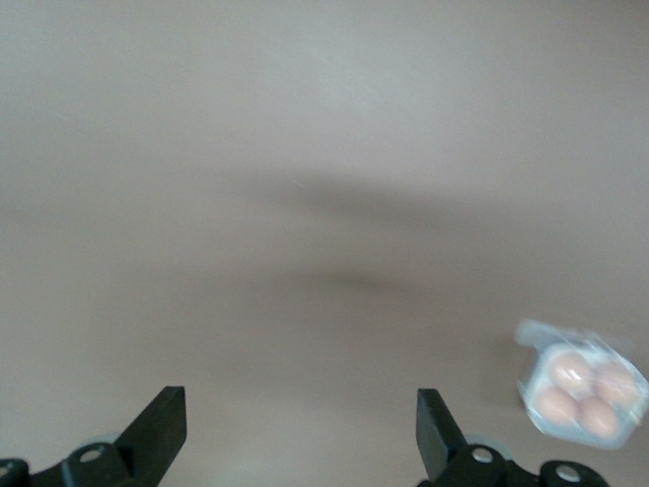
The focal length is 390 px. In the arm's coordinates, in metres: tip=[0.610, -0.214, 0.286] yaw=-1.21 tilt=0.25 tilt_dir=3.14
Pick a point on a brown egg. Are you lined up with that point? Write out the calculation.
Brown egg: pixel (555, 405)
Going straight down, the gripper lands at: (341, 219)
Offset right in the image ≈ 0.242 m
Offset up in the image ≈ -0.198 m
Image right, in the arm's axes = (cos(yaw), sin(yaw)) = (cos(-1.21), sin(-1.21)) = (0.353, -0.936)
Image up, in the arm's axes = (-sin(yaw), cos(yaw)) = (0.936, 0.353)
Move = offset right * image right + offset up * image up = 0.242 * (0.353, -0.936) + (-0.198) * (0.936, 0.353) = (-0.100, -0.296) m
Target = tip + move = (0.610, -0.214) + (-0.100, -0.296) = (0.510, -0.510) m
Distance to move = sqrt((-0.100)^2 + (-0.296)^2) = 0.312 m
Lined up (within 0.02 m)? 0.312 >= 0.02, so no
